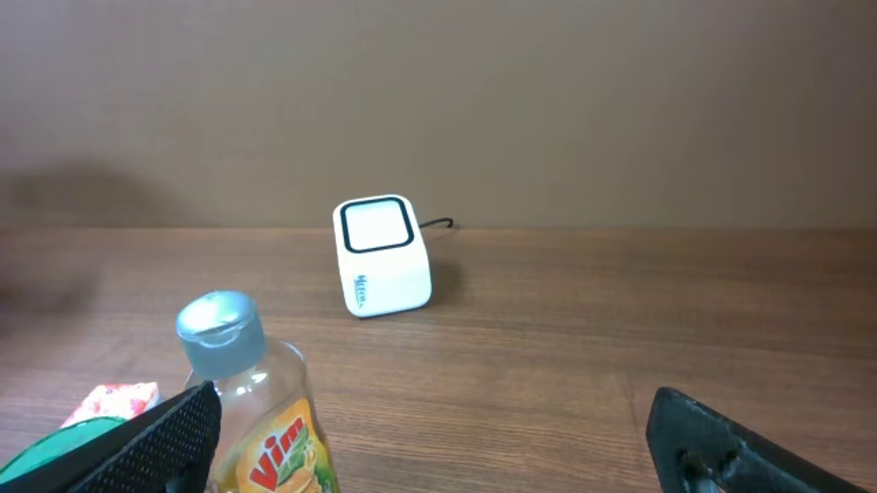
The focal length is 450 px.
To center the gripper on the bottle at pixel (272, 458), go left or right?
left
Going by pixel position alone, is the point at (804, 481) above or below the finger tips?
below
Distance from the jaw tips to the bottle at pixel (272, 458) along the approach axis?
0.063 m
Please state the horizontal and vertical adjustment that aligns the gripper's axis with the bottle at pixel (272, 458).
0.070 m to the left, 0.091 m down
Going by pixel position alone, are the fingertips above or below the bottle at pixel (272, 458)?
above
